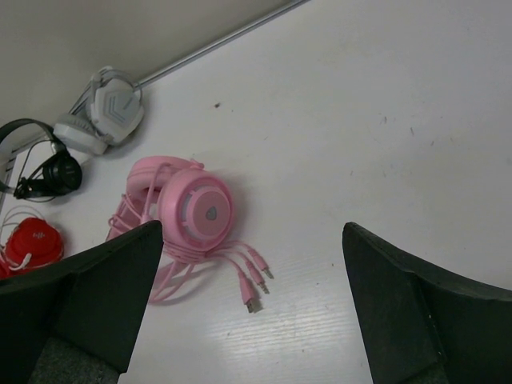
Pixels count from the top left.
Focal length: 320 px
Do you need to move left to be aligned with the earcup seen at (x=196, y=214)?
yes
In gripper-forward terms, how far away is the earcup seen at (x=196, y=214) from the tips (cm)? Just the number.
13.1
